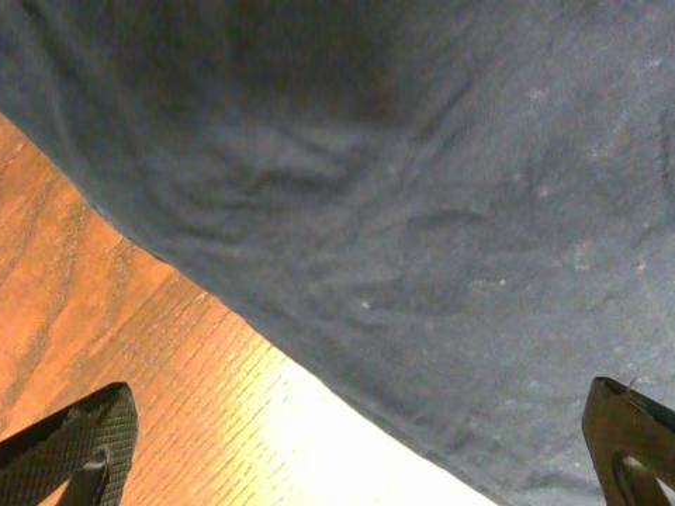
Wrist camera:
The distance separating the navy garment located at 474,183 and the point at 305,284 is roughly 3.1 in.
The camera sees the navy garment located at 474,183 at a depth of 7.0 in.
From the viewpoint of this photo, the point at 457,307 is 7.5 in away.
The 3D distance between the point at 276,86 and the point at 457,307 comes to 4.5 in.
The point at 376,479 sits 8.4 in from the camera.
